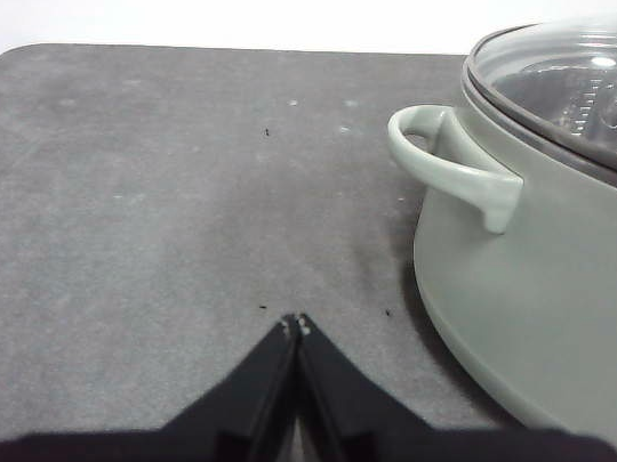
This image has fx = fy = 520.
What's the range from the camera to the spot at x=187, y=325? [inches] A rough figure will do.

11 inches

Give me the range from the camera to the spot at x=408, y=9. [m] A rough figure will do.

0.71 meters

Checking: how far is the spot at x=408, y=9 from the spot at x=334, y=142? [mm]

331 millimeters

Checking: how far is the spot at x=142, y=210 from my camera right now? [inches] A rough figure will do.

15 inches

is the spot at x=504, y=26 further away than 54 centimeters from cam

yes

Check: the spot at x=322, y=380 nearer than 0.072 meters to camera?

no

